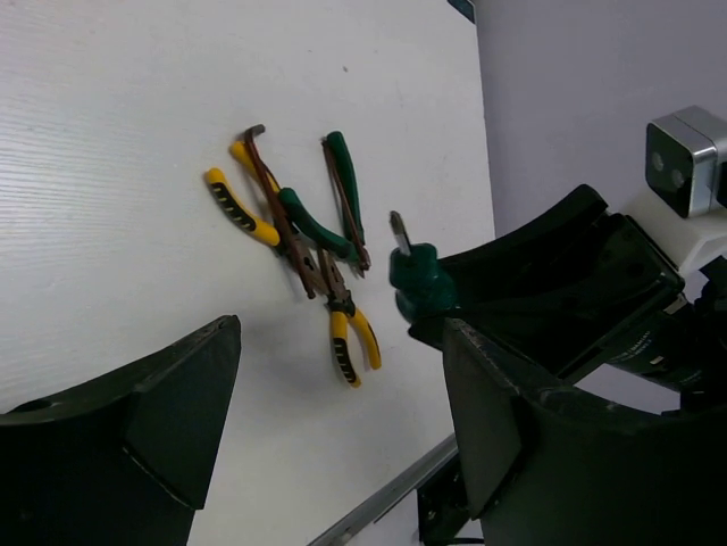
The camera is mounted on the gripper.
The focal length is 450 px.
Input: Suppose the camera faces due south. Is the yellow-handled pliers at pixel [232, 205] on the east or west side of the green-handled pliers at pixel [347, 187]?
Output: east
Input: If sunlight bounced off a mirror at the yellow-handled pliers at pixel [232, 205] and landed on the green-handled pliers at pixel [347, 187], which way in the frame would the reflected light travel, left or right?
Output: right
